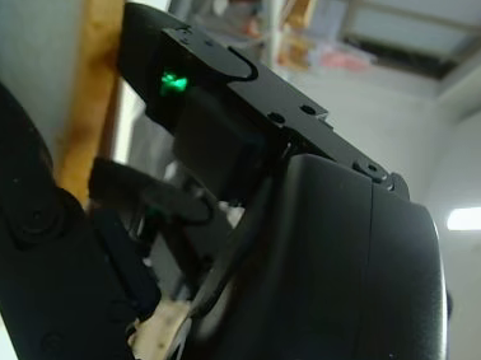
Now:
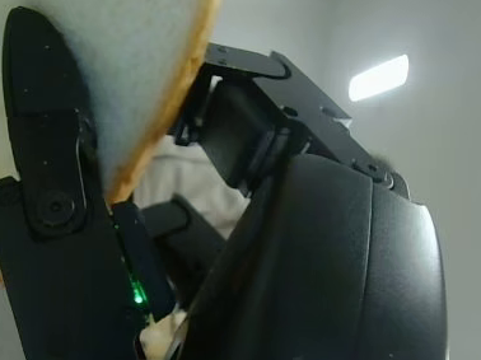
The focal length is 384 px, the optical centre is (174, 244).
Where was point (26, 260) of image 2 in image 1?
on the gripper
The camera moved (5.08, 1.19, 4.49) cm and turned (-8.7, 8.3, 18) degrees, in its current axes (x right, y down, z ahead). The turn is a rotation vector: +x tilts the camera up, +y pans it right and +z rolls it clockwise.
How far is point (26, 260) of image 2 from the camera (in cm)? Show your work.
Match in image 1: it moves with the camera, so can't triangulate
Depth by eye ~ 7.4 cm
